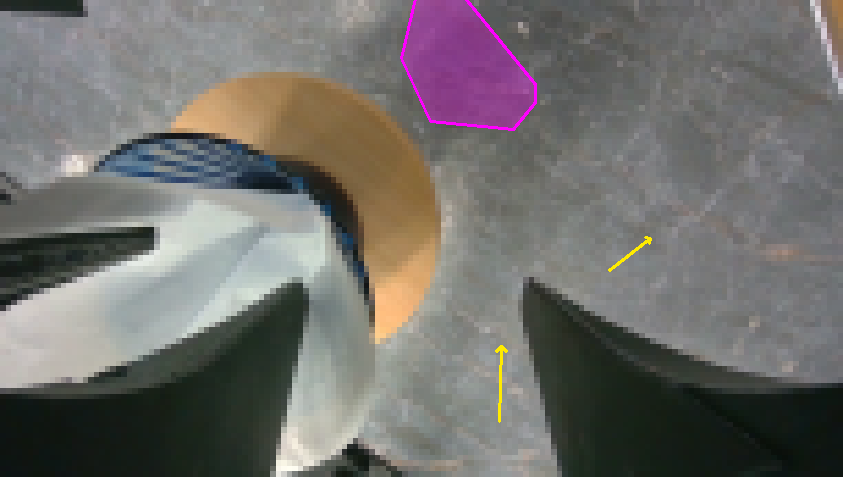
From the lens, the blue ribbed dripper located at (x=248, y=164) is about 11.1cm away.
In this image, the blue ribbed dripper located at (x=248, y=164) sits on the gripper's left.
